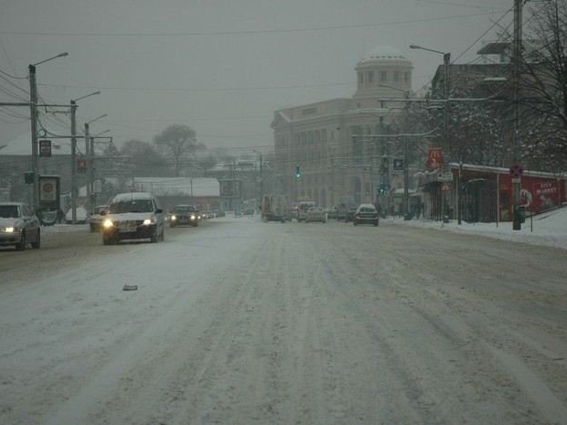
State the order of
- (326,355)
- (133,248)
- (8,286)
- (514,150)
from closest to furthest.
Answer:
(326,355) → (8,286) → (133,248) → (514,150)

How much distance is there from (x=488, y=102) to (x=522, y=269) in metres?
19.4

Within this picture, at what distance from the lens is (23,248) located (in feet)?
87.3

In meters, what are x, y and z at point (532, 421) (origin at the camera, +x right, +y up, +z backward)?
(1.62, -1.37, -4.89)

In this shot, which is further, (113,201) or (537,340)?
(113,201)

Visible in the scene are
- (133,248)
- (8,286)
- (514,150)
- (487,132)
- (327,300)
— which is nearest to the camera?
(327,300)

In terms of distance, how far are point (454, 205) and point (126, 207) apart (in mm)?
31269

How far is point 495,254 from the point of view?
21.2m

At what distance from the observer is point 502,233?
34.8m

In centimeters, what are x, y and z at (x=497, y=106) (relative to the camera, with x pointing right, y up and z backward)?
(943, 466, -3299)

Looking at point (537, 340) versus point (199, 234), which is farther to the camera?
point (199, 234)

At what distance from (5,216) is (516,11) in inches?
848

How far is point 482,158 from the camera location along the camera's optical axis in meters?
58.0

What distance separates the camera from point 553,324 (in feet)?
29.0

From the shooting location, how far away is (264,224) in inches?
2336

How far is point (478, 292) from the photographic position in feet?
39.0

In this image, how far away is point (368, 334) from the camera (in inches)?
314

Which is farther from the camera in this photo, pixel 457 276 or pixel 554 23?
pixel 554 23

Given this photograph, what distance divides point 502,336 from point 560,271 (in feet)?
28.7

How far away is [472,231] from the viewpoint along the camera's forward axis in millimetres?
39148

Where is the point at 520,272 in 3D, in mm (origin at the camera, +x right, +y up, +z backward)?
(4889, -1244, -15457)

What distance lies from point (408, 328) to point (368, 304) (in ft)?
6.51

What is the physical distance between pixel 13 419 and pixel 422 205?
68.3 metres
